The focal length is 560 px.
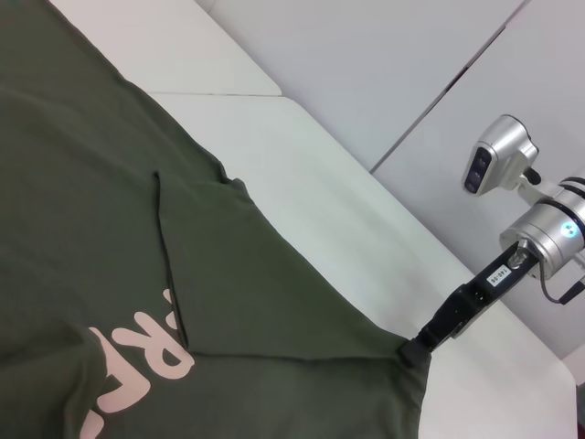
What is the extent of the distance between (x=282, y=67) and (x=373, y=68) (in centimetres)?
14.7

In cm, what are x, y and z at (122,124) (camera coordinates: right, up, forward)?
(-14.6, 8.7, 49.9)

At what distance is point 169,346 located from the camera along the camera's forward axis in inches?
13.69

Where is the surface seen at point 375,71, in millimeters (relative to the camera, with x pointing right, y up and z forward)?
(129, 220, 813)

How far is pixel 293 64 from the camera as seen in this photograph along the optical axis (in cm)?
86.5

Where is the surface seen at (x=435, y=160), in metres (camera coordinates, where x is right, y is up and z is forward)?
(0.214, 0.089, 0.800)

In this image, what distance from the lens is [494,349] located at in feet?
2.144

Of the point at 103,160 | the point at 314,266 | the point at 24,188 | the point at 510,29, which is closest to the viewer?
the point at 24,188

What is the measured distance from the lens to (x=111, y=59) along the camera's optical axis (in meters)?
0.584

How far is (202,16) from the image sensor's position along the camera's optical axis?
88.3 centimetres

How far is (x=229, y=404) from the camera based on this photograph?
342mm

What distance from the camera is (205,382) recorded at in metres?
0.343

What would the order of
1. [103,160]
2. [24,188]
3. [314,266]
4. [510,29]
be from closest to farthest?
1. [24,188]
2. [103,160]
3. [314,266]
4. [510,29]

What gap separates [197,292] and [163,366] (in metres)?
0.075

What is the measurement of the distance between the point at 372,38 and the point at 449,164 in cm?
21.1

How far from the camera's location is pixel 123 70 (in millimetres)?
584

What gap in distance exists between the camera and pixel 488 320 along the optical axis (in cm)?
70.5

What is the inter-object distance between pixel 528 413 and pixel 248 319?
357 millimetres

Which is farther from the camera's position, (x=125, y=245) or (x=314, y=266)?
(x=314, y=266)

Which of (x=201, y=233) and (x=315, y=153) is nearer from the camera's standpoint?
(x=201, y=233)

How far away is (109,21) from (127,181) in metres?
0.298

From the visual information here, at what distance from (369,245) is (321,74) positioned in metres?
0.325

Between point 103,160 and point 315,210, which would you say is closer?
point 103,160
